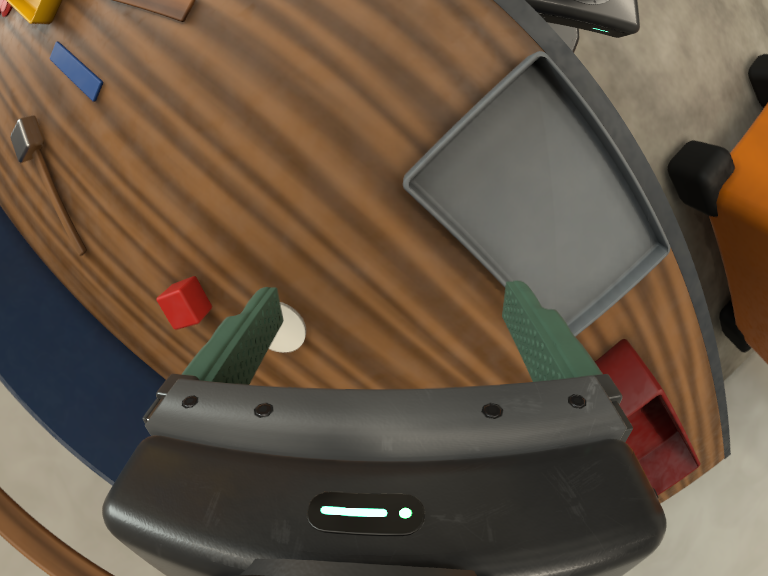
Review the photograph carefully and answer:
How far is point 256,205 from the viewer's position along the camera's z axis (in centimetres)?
40.7

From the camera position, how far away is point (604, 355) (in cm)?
47.4

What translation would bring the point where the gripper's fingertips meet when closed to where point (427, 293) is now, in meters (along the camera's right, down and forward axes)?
(0.054, 0.000, 0.286)

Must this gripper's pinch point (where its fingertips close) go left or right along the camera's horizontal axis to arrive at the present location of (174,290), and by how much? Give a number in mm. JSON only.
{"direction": "left", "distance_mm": 304}

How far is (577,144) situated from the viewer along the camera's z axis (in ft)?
1.09

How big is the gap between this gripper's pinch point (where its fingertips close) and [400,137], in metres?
0.26

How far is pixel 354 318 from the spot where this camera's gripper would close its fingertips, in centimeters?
31.8

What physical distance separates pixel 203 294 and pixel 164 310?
67 millimetres

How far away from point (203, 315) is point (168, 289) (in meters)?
0.07

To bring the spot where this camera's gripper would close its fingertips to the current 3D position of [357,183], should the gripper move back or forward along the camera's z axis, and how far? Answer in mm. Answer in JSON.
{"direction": "forward", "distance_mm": 223}

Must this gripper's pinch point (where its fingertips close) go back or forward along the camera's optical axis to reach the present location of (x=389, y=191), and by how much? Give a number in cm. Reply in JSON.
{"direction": "forward", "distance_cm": 22.5}

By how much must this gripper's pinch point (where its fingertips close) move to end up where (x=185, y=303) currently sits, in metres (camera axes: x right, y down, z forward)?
(-0.286, 0.015, 0.265)

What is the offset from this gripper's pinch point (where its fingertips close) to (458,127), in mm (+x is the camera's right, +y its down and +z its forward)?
(73, -171, 153)

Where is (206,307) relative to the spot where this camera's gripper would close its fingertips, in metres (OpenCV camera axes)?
(-0.273, 0.023, 0.305)

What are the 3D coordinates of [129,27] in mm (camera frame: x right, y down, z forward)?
(-359, -367, 282)

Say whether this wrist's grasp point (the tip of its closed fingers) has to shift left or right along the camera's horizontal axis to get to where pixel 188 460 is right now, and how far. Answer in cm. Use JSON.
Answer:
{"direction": "left", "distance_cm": 4.3}

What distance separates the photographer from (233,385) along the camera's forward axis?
7.8 cm

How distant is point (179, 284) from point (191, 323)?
6.2 centimetres

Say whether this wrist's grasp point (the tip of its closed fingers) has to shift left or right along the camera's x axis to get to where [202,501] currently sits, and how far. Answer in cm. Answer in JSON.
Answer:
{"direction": "left", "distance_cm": 3.6}

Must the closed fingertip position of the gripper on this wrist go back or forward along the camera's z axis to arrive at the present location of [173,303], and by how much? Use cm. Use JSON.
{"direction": "forward", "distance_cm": 26.6}
